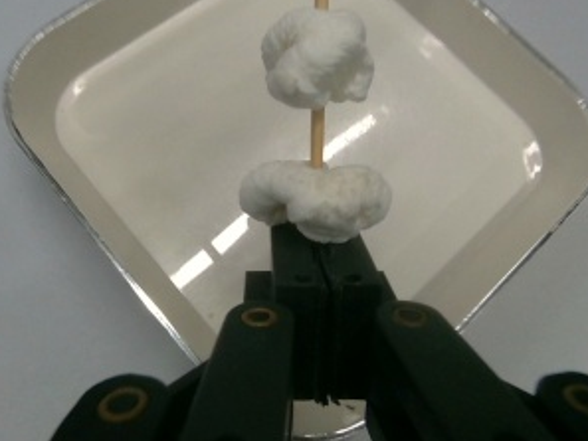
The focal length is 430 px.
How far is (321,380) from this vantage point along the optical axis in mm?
83

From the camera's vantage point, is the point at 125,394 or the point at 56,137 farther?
the point at 56,137

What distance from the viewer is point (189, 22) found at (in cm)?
15.6

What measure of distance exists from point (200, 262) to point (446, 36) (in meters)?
0.12

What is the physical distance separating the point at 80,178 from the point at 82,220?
0.083 feet

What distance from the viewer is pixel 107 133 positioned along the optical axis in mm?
139

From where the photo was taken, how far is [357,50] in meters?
0.10

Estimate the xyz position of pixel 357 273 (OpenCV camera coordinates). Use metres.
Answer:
(0.012, 0.010, 0.084)

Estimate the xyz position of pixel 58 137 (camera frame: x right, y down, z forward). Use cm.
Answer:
(-7.7, -2.7, 13.6)

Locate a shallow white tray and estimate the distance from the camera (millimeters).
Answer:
(98, 230), 115 millimeters

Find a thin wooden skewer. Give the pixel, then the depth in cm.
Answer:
(317, 135), 10.7 cm

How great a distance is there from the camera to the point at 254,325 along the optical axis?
0.230 ft

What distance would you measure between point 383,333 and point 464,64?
0.441ft

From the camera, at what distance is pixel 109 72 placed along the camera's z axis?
14.6 cm

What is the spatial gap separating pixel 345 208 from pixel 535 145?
108 mm

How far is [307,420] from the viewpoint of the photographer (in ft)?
0.31

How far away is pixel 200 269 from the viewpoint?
0.13 metres

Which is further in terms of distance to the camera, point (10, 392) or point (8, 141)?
point (8, 141)

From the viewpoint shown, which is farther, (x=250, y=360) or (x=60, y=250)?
(x=60, y=250)
